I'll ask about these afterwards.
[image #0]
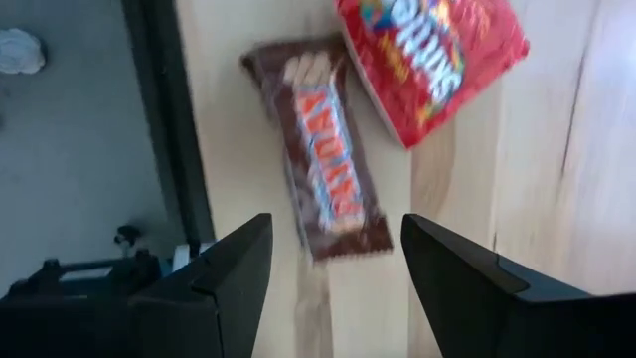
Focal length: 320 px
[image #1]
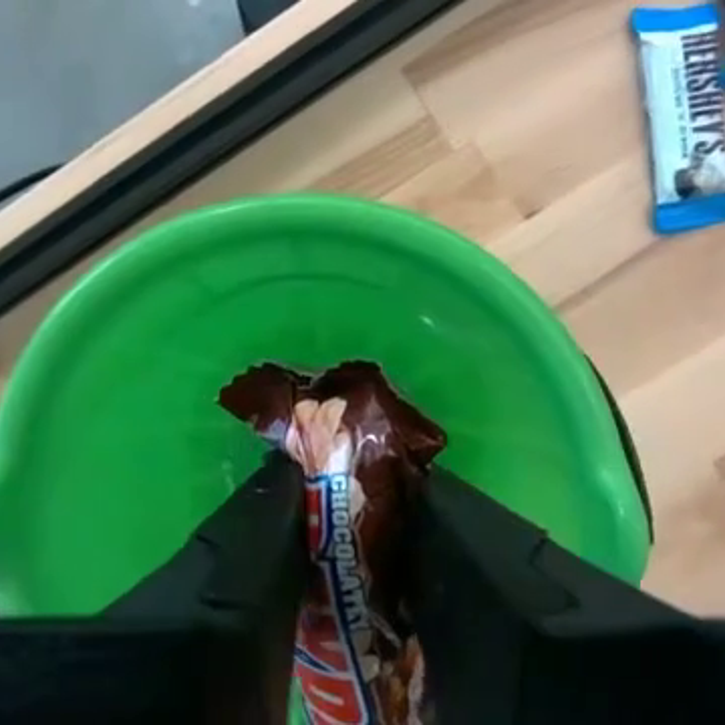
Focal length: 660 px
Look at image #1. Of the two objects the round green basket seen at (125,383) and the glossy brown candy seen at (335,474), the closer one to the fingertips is the glossy brown candy.
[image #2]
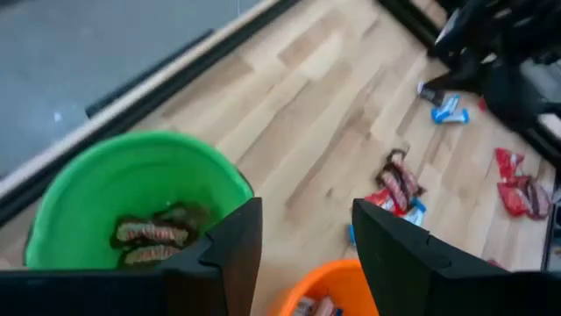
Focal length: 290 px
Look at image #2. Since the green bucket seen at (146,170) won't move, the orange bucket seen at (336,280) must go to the left in the image to meet it.
